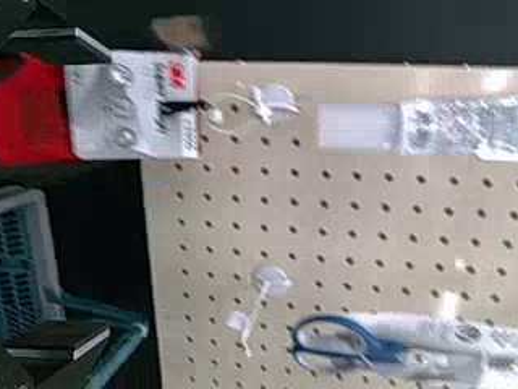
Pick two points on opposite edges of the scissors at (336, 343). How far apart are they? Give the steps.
True size ≈ 8.5 cm
Edges: (295, 343), (403, 343)
Size in the image = 403 - 295 = 108 px
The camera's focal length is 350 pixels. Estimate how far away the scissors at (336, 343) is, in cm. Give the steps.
Depth = focal length * true size / size in the image = 350 * 8.5 / 108 = 27.5 cm
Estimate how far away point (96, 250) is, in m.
0.40
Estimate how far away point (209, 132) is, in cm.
33.6
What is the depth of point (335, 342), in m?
0.28
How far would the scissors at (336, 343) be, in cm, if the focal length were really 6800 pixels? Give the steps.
Depth = focal length * true size / size in the image = 6800 * 8.5 / 108 = 535.2 cm
